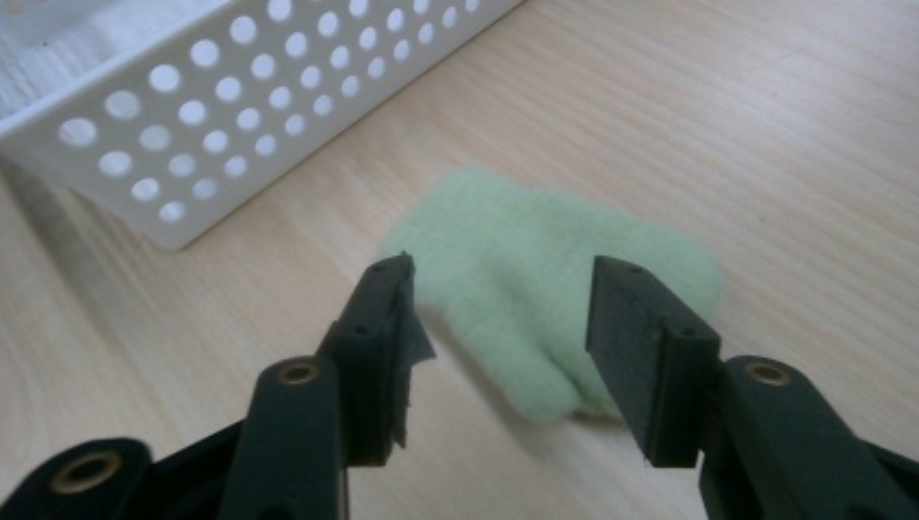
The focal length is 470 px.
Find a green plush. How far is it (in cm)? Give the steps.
Position in the image: (501, 239)
Opposite edges: (473, 356), (606, 210)
Size in pixels = √((606 - 473)² + (356 - 210)²) = 197 px
Real size ≈ 7.8 cm
Distance from the camera = focal length × real size / size in pixels = 470 × 7.8 / 197 = 18.6 cm
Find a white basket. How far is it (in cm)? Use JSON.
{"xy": [180, 124], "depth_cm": 16.3}
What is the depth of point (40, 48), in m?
0.273
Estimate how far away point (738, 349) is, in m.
0.164
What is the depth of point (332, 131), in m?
0.217
